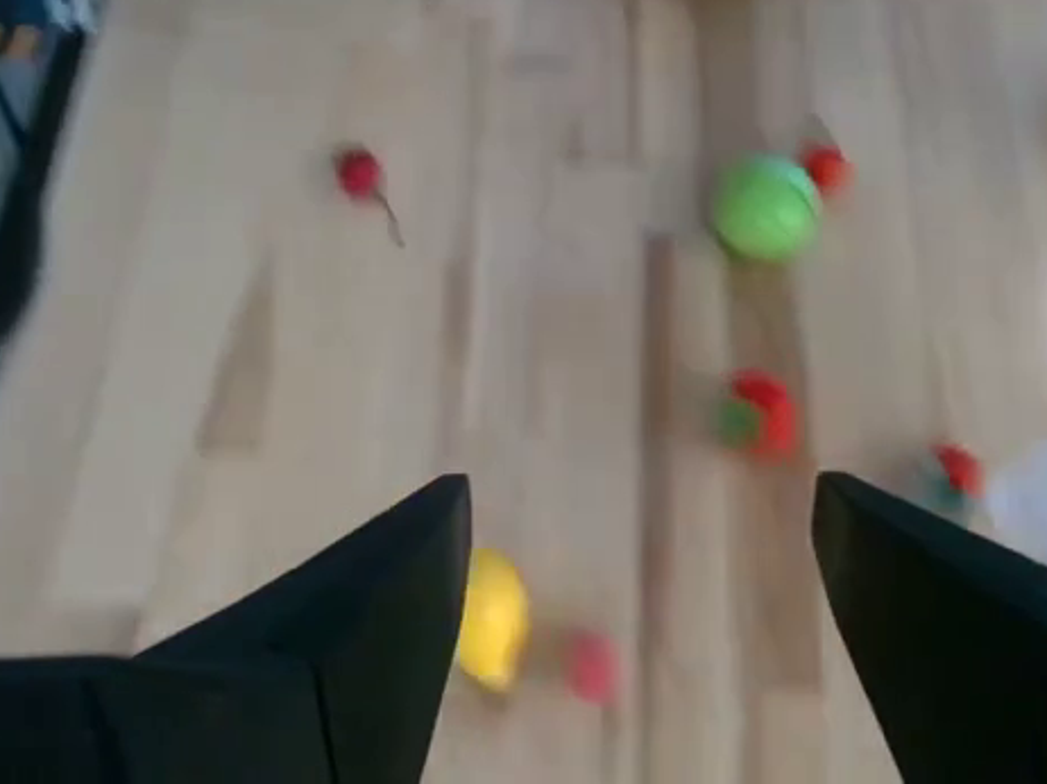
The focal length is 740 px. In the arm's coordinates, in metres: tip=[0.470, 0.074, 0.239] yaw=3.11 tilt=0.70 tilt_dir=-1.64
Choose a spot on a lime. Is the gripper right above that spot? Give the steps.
Lime: pixel (767, 207)
Spot straight below the gripper: (589, 599)
Gap right in the image ≈ 0.087 m
Gap up in the image ≈ 0.184 m
Image right, in the arm's axes = (cos(yaw), sin(yaw)) = (cos(3.11), sin(3.11)) = (-1.000, 0.032)
Image up, in the arm's axes = (-sin(yaw), cos(yaw)) = (-0.032, -1.000)
Move = gap right × image right + gap up × image up = 0.087 × (-1.000, 0.032) + 0.184 × (-0.032, -1.000) = (-0.093, -0.181) m
Target = tip + move = (0.470, 0.074) + (-0.093, -0.181) = (0.377, -0.107) m
Length of the move = √((-0.093)² + (-0.181)²) = 0.203 m
Lined up (within 0.02 m)? 0.203 ≥ 0.02, so no
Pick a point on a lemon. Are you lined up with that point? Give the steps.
Lemon: pixel (490, 617)
Spot straight below the gripper: (589, 599)
Gap right in the image ≈ -0.041 m
Gap up in the image ≈ -0.009 m
Image right, in the arm's axes = (cos(yaw), sin(yaw)) = (cos(3.11), sin(3.11)) = (-1.000, 0.032)
Image up, in the arm's axes = (-sin(yaw), cos(yaw)) = (-0.032, -1.000)
Move = gap right × image right + gap up × image up = -0.041 × (-1.000, 0.032) + (-0.009) × (-0.032, -1.000) = (0.041, 0.008) m
Target = tip + move = (0.470, 0.074) + (0.041, 0.008) = (0.511, 0.082) m
Length of the move = √(0.041² + 0.008²) = 0.042 m
Lined up (within 0.02 m)? 0.042 ≥ 0.02, so no
